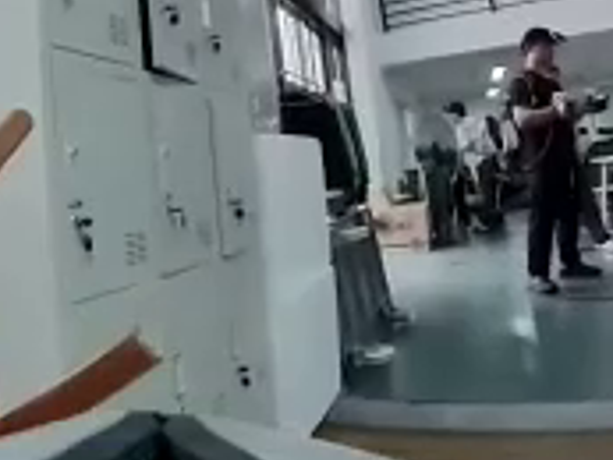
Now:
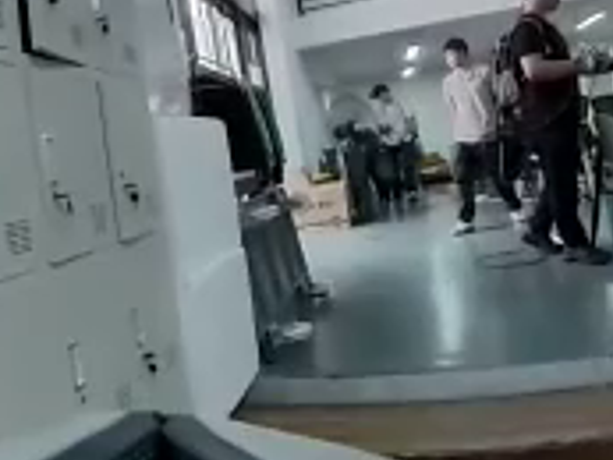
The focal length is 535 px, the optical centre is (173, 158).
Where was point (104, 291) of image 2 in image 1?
[207, 304]
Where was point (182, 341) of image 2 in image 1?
[273, 357]
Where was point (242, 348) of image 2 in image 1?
[327, 367]
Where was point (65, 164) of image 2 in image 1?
[179, 179]
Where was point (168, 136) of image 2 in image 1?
[266, 152]
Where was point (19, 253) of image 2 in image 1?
[135, 263]
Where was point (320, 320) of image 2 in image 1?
[400, 343]
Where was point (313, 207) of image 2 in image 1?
[395, 228]
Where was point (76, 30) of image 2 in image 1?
[190, 47]
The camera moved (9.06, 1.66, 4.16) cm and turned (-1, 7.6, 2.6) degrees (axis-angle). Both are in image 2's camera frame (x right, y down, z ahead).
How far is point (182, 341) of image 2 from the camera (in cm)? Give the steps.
Same point in image 1: (273, 357)
Lens distortion: too large to triangulate
Depth ≈ 154.9 cm
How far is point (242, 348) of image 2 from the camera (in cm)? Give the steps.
Same point in image 1: (327, 367)
Lens distortion: too large to triangulate
Depth ≈ 185.5 cm
